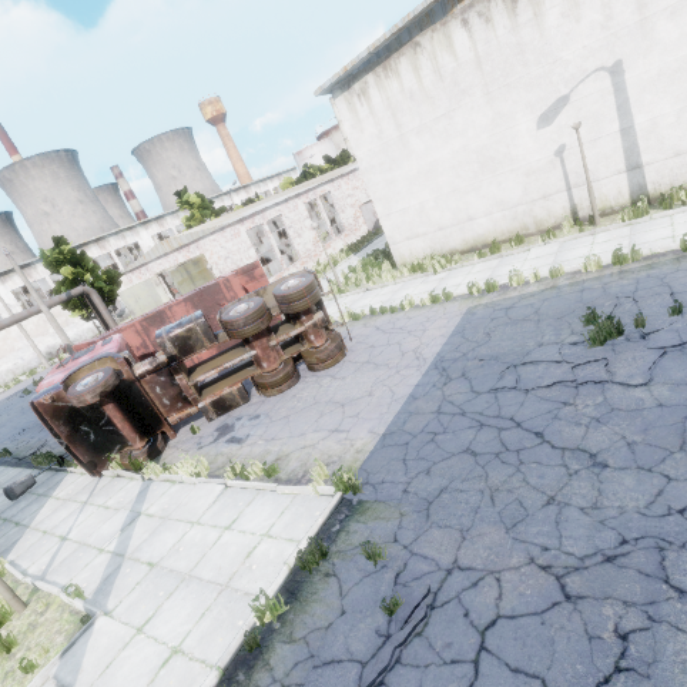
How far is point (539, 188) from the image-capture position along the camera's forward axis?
1655 centimetres

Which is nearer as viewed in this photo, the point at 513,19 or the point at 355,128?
the point at 513,19

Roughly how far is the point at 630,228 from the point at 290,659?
47.8ft

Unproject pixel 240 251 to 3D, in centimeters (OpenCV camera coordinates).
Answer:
(-609, -540, 2700)

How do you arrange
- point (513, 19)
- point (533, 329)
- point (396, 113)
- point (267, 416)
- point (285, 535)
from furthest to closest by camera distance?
point (396, 113) → point (513, 19) → point (267, 416) → point (533, 329) → point (285, 535)

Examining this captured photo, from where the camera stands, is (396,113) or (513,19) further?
(396,113)

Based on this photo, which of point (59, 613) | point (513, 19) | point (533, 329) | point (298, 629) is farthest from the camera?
point (513, 19)

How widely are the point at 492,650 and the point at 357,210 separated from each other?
115 feet

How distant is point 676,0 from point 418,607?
1670 cm

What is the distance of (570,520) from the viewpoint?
18.2 feet

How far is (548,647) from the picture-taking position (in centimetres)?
437

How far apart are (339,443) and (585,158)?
488 inches

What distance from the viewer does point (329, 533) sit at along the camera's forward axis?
7061 millimetres

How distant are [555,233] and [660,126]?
410 centimetres

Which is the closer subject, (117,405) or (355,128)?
(117,405)

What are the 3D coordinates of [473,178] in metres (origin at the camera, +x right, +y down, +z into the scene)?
(4.96, -6.25, 17.48)

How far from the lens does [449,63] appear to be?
52.7 feet

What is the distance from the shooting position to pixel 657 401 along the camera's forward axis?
680cm

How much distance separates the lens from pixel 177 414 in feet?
43.4

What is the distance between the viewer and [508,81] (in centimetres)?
1548

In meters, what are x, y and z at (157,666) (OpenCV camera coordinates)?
(-2.51, 4.36, 6.07)

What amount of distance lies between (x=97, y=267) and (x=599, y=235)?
3605cm

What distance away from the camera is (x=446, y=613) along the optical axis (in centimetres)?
510
